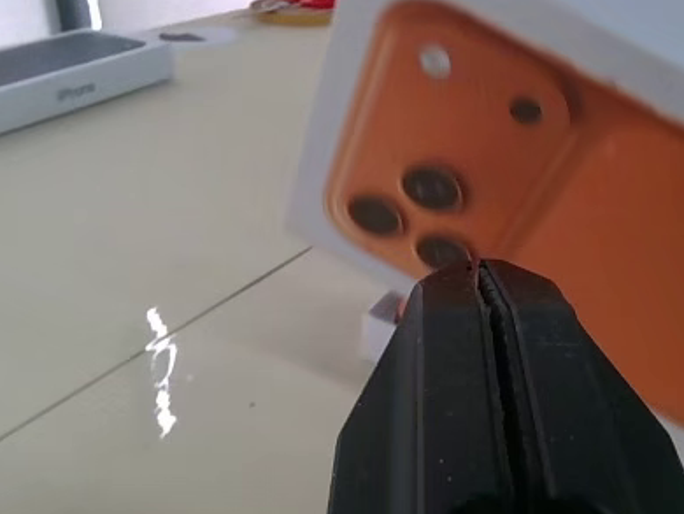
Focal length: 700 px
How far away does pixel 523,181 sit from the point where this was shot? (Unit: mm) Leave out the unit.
145
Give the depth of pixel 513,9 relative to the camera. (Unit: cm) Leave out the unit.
12.7
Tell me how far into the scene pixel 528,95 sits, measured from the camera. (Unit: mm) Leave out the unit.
135
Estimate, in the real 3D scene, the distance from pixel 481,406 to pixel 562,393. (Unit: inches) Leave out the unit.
0.3
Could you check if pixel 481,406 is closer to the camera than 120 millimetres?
yes
